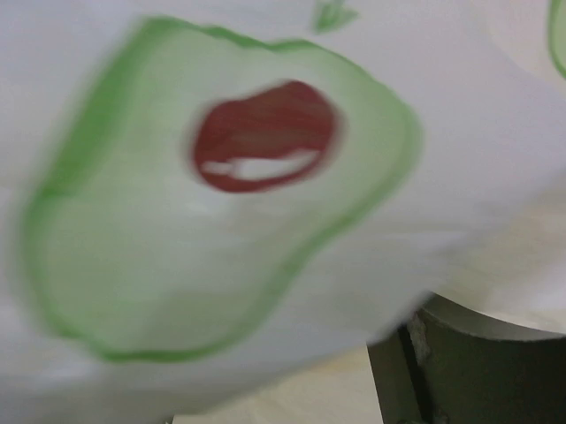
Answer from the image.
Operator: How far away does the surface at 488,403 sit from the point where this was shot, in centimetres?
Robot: 5.9 cm
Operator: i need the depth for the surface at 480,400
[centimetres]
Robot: 6.1 cm
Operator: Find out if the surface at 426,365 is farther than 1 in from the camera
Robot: yes
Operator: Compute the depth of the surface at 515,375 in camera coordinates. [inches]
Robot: 2.1 in
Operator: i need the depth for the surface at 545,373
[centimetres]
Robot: 4.7 cm
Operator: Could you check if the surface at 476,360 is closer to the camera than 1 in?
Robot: no
